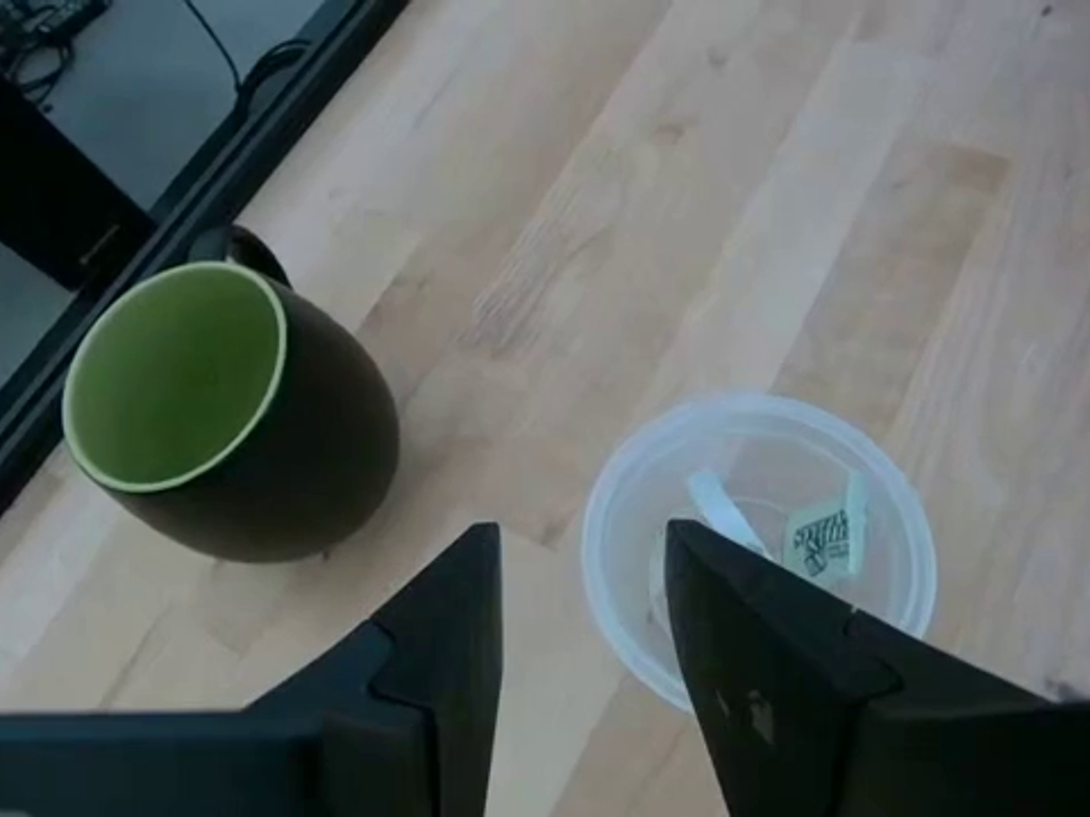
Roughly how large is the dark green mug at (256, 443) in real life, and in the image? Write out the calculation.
Real span ≈ 11.8 cm
Edge pixels: (117, 300), (346, 536)
Span in pixels = √((346 − 117)² + (536 − 300)²) = 329 px
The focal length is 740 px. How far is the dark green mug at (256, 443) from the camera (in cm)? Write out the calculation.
Distance = focal length × real span / span in pixels = 740 × 11.8 / 329 = 26.5 cm
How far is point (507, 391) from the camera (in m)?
0.332
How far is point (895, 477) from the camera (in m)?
0.228
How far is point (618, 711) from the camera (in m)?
0.265
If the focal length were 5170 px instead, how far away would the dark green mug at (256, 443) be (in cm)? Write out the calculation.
Distance = focal length × real span / span in pixels = 5170 × 11.8 / 329 = 185.4 cm
